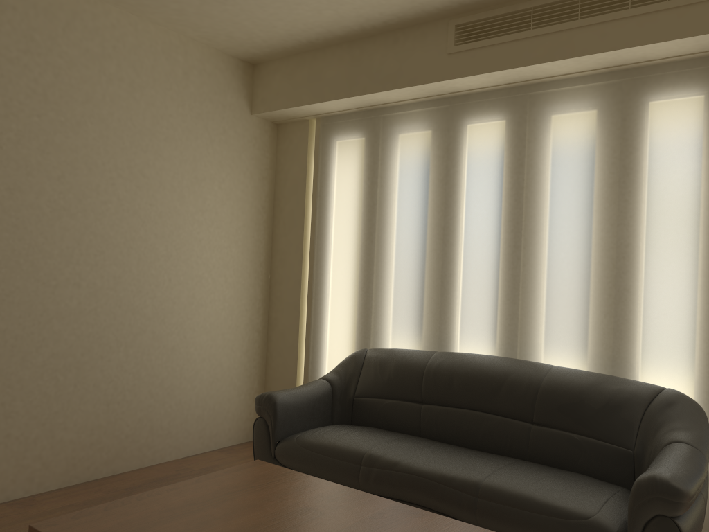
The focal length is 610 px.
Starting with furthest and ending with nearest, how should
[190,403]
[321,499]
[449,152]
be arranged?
[190,403]
[449,152]
[321,499]

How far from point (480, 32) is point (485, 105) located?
45cm

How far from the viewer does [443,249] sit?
4097 mm

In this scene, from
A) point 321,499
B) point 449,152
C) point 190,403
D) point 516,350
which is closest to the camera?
point 321,499

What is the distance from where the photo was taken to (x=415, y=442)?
11.0 feet

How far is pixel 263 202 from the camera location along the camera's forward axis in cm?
500

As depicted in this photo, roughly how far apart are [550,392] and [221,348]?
2.51 meters

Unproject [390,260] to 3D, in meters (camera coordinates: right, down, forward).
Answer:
(0.25, -0.04, 4.35)

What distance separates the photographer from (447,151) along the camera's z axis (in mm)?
4110

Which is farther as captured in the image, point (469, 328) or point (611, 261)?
point (469, 328)

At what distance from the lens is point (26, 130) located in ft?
11.5

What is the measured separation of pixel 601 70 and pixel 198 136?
272cm

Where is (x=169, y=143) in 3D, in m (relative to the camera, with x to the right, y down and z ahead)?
(-1.29, -0.85, 4.26)

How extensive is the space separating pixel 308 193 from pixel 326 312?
975 millimetres

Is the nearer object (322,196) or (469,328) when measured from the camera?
(469,328)

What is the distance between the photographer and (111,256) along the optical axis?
155 inches

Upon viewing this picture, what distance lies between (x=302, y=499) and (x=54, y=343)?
2.08 metres

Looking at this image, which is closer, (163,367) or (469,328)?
(469,328)

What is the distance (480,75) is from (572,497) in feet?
7.87

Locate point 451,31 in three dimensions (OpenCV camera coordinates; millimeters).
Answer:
(602, -1451, 3801)

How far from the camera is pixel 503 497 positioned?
2.70 metres

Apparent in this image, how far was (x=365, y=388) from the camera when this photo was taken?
3.91 m

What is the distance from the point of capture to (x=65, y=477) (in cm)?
372
